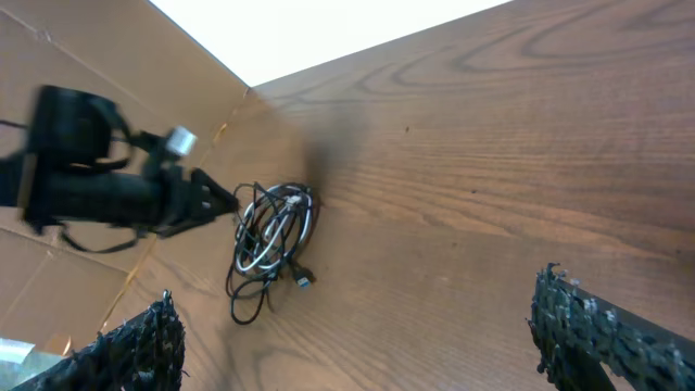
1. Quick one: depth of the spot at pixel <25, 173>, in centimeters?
29.6
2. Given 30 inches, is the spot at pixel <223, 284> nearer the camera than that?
yes
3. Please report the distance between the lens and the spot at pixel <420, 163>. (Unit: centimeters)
43.4
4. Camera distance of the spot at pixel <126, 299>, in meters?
0.826
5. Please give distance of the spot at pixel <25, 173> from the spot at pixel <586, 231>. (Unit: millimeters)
467
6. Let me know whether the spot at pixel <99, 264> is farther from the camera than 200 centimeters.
no
